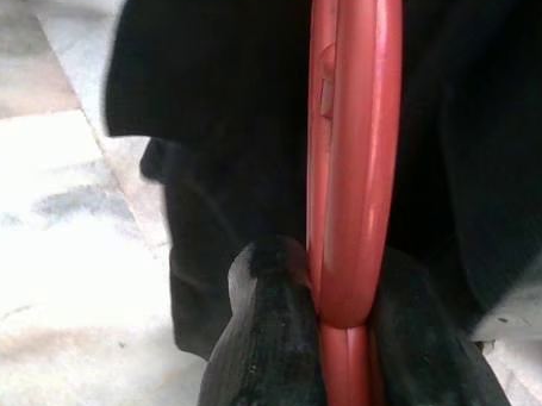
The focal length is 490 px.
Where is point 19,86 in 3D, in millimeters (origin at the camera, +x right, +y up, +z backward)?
(-455, 212, -892)

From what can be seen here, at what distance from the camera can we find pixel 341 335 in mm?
68

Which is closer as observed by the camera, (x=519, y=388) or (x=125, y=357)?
(x=125, y=357)

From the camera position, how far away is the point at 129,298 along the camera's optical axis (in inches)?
29.67

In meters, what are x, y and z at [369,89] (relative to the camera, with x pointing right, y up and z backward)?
(0.012, 0.014, -0.060)

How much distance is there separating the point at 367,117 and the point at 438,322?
29 millimetres

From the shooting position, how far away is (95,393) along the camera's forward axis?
68.3 cm

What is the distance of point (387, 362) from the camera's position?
0.197ft

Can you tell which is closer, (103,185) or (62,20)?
(103,185)

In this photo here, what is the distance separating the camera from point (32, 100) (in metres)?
0.885

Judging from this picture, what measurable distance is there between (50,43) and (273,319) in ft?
3.379

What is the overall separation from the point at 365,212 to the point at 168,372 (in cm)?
71.5

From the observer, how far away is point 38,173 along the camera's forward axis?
32.48 inches

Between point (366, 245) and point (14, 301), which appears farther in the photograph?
point (14, 301)

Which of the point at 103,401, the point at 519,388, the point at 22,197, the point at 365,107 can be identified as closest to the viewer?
the point at 365,107

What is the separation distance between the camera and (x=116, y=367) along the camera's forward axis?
0.704m

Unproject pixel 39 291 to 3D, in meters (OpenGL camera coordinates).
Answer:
(-0.348, -0.133, -0.736)

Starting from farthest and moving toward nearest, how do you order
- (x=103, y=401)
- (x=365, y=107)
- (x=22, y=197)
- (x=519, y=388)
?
(x=519, y=388) > (x=22, y=197) > (x=103, y=401) > (x=365, y=107)

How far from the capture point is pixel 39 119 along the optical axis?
87.1 centimetres

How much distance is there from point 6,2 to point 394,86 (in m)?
1.121

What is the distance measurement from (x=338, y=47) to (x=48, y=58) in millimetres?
999

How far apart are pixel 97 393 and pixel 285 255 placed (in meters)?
0.704

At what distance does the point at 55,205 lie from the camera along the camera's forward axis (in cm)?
80.4
